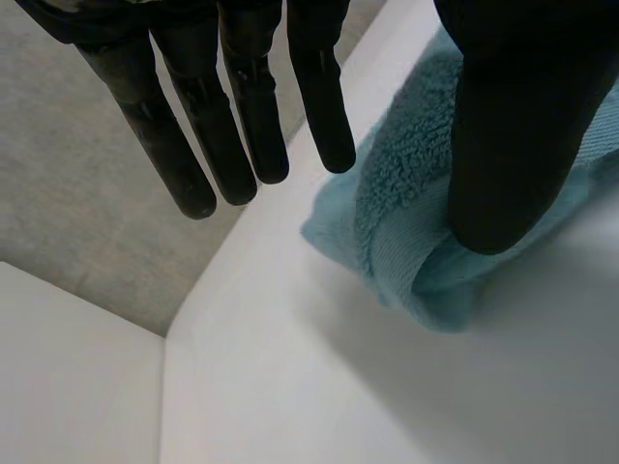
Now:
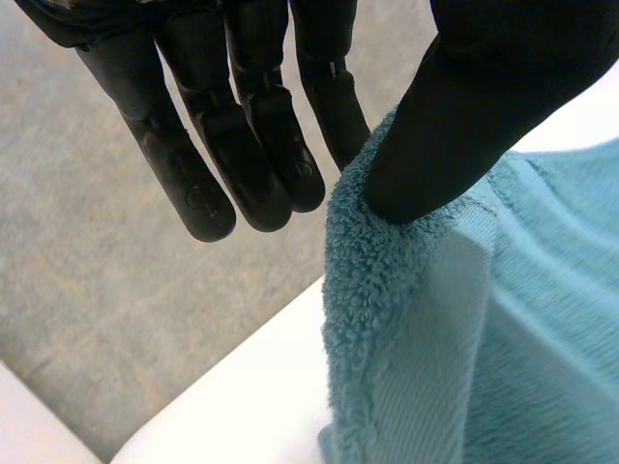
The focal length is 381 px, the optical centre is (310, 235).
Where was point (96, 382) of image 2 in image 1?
[131, 281]
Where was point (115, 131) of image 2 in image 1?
[52, 58]
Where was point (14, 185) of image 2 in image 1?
out of view
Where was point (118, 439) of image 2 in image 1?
[167, 319]
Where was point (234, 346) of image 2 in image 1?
[233, 223]
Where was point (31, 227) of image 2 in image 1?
[19, 170]
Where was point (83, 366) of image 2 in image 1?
[116, 272]
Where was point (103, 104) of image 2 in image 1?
[27, 33]
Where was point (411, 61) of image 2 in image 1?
out of view
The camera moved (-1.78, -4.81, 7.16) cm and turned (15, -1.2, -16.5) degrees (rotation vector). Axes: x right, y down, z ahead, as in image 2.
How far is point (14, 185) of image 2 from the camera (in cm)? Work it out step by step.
In image 1: out of view, so can't triangulate
Estimated depth ≈ 43.8 cm
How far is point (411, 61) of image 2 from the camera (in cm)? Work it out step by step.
In image 1: out of view, so can't triangulate
Estimated depth ≈ 58.7 cm
